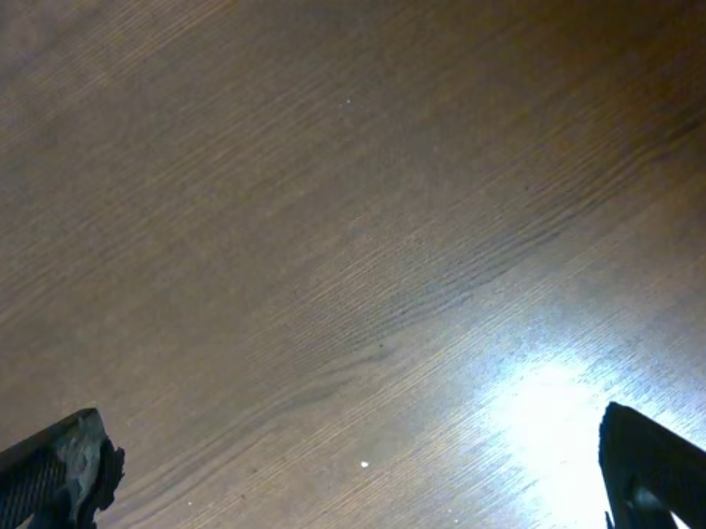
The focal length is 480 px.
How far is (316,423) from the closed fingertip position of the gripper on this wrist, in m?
0.270

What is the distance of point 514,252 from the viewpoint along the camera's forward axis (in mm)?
363

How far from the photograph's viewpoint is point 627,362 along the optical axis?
1.234ft

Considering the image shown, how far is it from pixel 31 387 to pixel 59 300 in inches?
2.55

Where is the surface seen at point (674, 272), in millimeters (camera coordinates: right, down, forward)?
(249, 6, 377)

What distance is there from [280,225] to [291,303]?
57 mm

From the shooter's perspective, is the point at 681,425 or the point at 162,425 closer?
the point at 162,425

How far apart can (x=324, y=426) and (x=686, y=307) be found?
0.969 ft

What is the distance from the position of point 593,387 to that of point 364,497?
195 mm

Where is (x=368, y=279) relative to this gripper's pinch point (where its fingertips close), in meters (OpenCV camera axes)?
(0.015, -0.023, 0.257)

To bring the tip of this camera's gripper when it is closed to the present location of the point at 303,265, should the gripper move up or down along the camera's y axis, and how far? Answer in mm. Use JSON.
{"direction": "up", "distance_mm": 34}

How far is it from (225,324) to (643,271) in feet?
1.050

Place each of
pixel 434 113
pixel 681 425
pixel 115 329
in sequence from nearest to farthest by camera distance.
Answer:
pixel 115 329, pixel 434 113, pixel 681 425

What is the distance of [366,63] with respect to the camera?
1.140 feet

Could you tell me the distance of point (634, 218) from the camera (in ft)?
1.222

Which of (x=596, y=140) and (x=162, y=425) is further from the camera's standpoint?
(x=596, y=140)

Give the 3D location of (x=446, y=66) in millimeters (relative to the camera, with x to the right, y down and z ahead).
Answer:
(69, -146, 354)

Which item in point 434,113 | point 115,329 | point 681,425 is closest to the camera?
point 115,329

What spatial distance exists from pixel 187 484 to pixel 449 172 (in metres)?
0.298

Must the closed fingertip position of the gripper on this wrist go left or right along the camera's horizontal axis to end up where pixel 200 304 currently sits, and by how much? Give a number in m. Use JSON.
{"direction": "left", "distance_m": 0.106}

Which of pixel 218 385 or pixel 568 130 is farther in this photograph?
pixel 568 130

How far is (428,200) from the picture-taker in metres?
0.355

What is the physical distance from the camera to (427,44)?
352 millimetres

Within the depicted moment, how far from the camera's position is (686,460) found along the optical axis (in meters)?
0.072

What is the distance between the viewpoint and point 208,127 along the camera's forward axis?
336mm

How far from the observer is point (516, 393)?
0.367 m

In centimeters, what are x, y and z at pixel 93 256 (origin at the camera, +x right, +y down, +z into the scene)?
(-18.4, -0.6, 32.9)
